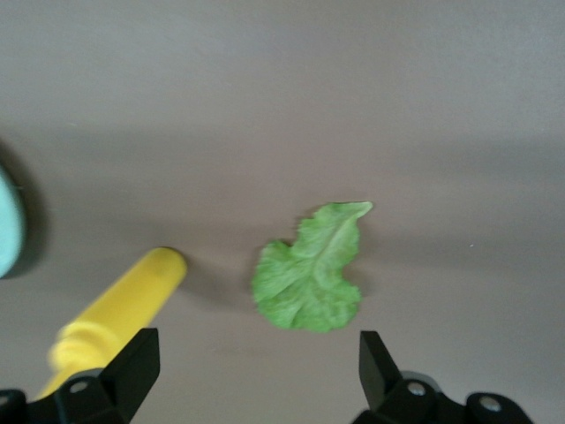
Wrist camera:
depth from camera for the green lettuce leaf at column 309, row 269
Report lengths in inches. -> It's roughly 13.6 inches from the lens.
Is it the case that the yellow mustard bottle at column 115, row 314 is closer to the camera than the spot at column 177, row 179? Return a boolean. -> True
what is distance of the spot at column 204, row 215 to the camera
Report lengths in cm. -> It's 35.4 centimeters away.
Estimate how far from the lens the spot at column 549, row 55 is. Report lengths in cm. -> The spot at column 549, row 55 sits about 26.8 centimeters away.
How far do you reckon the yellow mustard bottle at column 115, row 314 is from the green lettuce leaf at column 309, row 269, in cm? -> Best guess: 17.8 centimeters.
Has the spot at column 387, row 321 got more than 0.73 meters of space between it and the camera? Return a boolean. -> False
